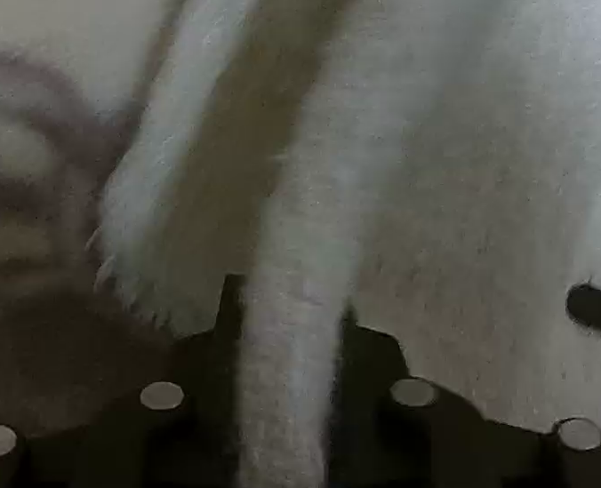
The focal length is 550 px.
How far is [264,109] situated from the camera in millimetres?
183

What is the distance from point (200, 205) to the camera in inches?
7.25

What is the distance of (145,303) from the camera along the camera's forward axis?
0.190 m

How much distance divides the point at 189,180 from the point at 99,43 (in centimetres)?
5.6

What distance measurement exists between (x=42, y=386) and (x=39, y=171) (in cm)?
7.9

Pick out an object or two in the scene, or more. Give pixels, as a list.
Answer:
- fluffy white garment (494, 35)

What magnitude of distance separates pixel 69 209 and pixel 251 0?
0.096 metres

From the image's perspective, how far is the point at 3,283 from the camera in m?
0.165

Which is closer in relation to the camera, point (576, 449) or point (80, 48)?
point (576, 449)

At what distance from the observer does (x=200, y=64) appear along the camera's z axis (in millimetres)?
177

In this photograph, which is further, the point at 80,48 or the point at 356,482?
the point at 80,48

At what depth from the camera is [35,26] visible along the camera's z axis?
0.491ft

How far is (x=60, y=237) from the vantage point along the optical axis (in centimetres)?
17.2

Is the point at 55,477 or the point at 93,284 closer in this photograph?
the point at 55,477

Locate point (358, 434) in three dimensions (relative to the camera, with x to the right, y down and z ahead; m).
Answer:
(0.008, 0.027, 0.074)

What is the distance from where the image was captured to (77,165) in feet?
0.556

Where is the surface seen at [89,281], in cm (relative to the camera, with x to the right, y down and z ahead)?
(-7.3, 1.5, 18.1)
